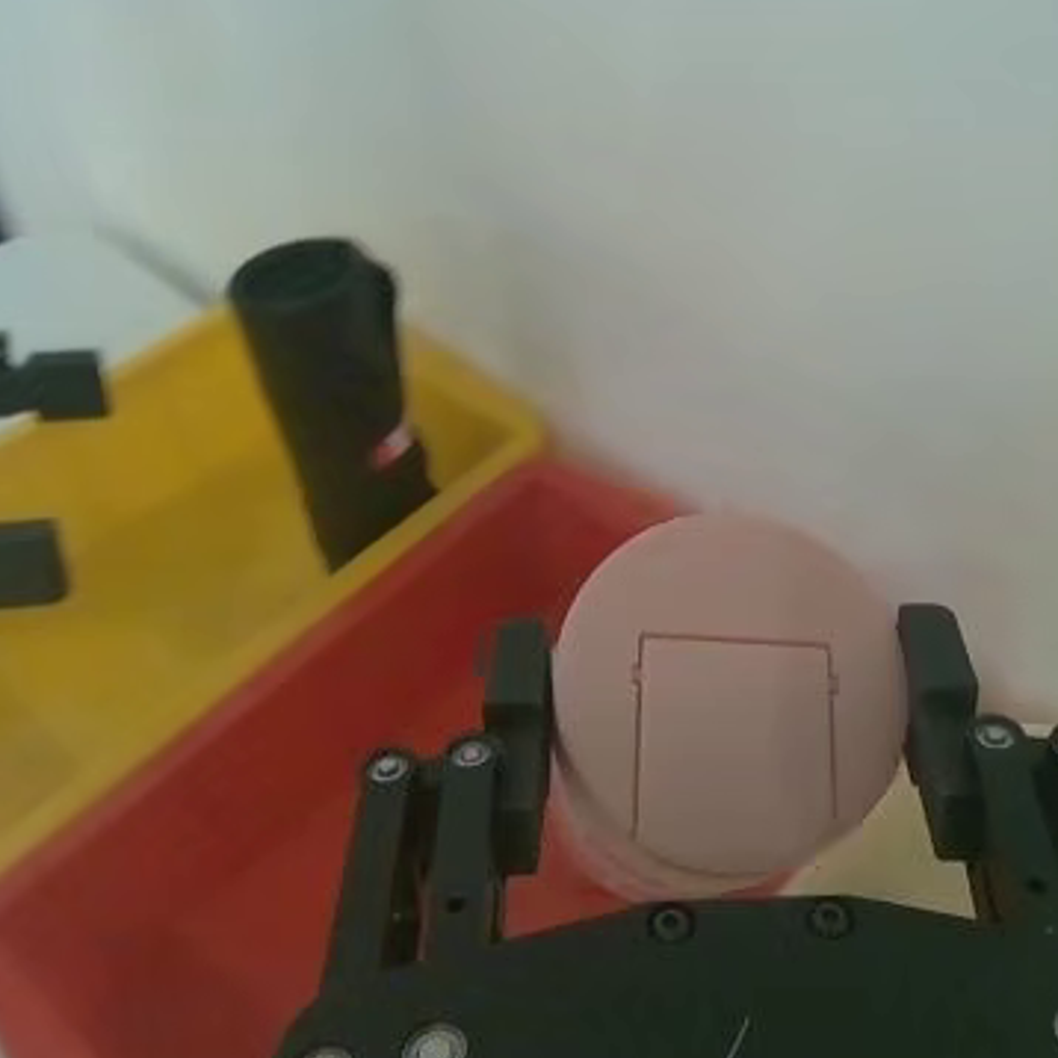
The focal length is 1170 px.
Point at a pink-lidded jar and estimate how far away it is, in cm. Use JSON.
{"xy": [722, 725], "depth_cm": 15.8}
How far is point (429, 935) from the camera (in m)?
0.123
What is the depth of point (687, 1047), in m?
0.101
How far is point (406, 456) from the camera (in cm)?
42.0
